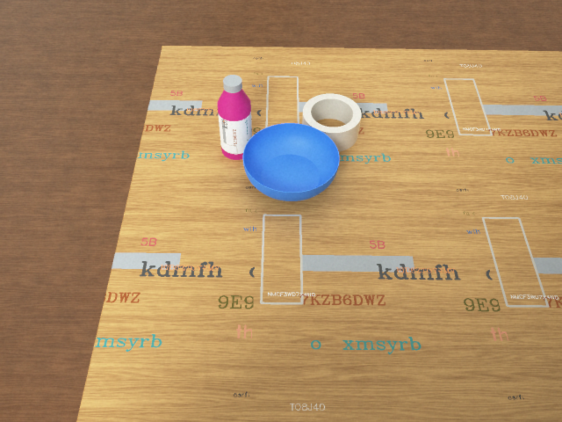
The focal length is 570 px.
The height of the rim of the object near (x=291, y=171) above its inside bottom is 1.9 inches.
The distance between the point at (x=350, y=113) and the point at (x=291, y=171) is 6.5 inches.
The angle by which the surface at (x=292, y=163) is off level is 0 degrees.
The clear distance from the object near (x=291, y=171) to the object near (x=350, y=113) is 0.2 inches.
